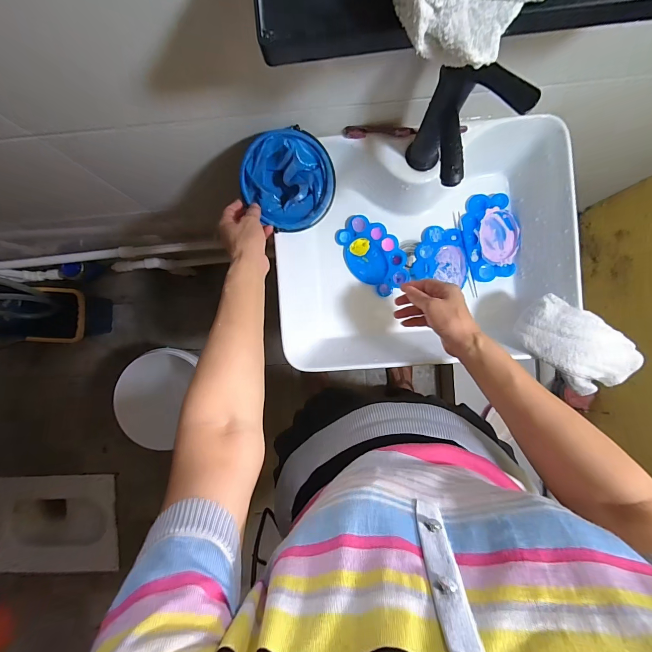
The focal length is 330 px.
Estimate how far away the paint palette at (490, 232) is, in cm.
61.4
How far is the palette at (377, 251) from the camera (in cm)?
62.7
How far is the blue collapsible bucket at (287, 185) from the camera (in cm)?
52.0
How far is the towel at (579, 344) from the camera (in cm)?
49.8
